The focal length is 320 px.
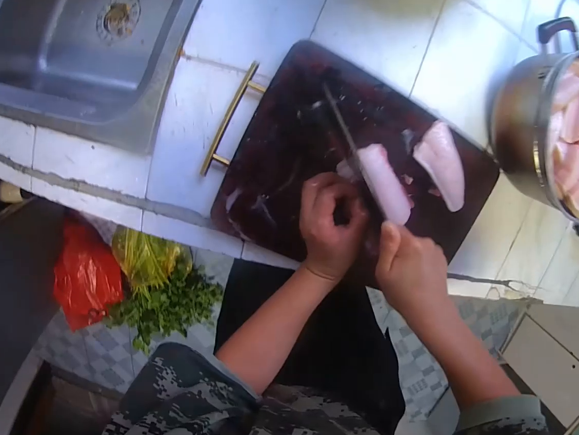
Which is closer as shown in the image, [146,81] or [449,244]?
[146,81]

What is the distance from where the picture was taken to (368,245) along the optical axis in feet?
1.19

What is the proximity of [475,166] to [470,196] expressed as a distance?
0.04 m

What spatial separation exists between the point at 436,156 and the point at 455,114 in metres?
0.09

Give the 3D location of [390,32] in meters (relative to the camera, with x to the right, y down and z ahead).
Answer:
(0.120, -0.246, 0.351)

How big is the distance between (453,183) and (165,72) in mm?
397

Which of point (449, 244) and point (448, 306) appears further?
point (449, 244)

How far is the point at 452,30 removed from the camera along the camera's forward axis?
1.142 feet

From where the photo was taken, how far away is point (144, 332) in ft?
3.68

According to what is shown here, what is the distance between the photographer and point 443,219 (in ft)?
1.35

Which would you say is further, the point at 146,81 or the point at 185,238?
the point at 185,238

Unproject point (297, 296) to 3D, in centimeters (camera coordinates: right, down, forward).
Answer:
(0.8, 9.3, 36.9)

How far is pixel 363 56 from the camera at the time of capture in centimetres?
36.2

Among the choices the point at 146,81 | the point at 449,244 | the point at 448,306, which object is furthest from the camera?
the point at 449,244

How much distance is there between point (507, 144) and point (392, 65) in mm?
193

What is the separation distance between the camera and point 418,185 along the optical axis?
0.39 m

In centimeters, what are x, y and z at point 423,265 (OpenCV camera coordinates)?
(13.5, 5.0, 29.8)

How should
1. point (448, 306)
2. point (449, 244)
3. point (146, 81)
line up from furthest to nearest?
point (449, 244) → point (146, 81) → point (448, 306)

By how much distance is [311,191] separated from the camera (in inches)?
13.45

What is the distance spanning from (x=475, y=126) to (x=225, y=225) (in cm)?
38.4

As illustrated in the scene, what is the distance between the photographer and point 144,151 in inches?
15.05

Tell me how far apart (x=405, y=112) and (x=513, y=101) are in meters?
0.15

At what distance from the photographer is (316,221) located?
33.6 cm
